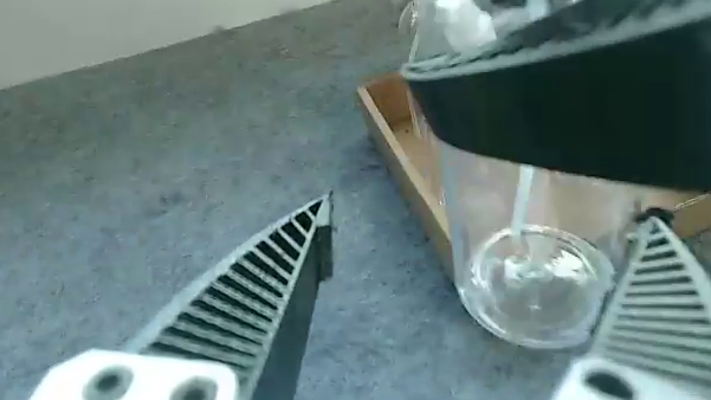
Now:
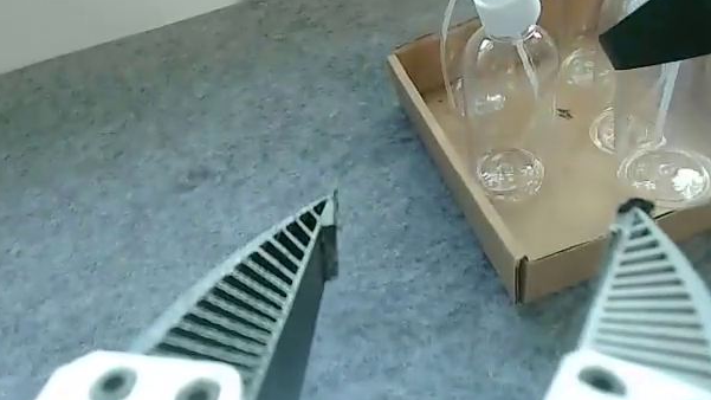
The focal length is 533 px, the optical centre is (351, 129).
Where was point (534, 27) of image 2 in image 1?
moved
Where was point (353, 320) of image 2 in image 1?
[321, 341]
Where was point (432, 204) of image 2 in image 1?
[398, 228]
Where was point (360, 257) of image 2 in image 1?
[328, 280]
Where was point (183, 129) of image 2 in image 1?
[156, 155]
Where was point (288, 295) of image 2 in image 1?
on the gripper
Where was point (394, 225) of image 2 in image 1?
[362, 249]
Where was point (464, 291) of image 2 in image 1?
[427, 313]
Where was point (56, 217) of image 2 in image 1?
[23, 241]
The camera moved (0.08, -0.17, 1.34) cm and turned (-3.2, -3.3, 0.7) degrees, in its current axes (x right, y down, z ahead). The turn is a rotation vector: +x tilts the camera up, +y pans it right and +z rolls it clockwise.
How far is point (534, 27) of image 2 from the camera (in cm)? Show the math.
Same point in image 1: it moved, so can't triangulate
Estimated depth ≈ 20.7 cm
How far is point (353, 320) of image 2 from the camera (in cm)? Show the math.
Same point in image 1: (321, 341)
Lens distortion: small
Corrected for the turn = (321, 341) rotated by (3.2, 3.3, -0.7) degrees = (354, 307)
Shift in y = 307 - 320 = -13 px
Pixels from centre = 307 - 129 = 178 px
Depth = (focal length · move down - pixels from centre · move ahead) / shift = (533 · (-0.17) - 178 · 1.34) / (-13) = (-90.61 - 238.52) / (-13) = -329.13 / (-13) = 25.3 cm
